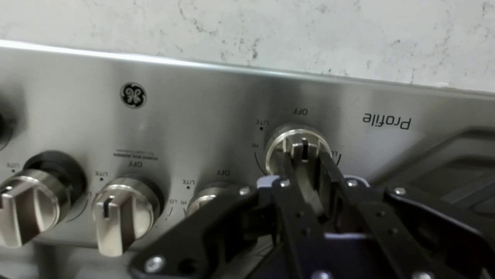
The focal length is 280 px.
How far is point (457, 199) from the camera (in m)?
0.17
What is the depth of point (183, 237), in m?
0.09
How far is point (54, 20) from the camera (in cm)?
17.8
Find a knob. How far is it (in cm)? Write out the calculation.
Pixel: (128, 202)
Endpoints: (102, 189), (143, 236)
Apparent size = √((143 - 102)² + (236 - 189)²) = 62 px
Actual size ≈ 4.1 cm
Distance = focal length · actual size / apparent size = 280 · 4.1 / 62 = 18.5 cm
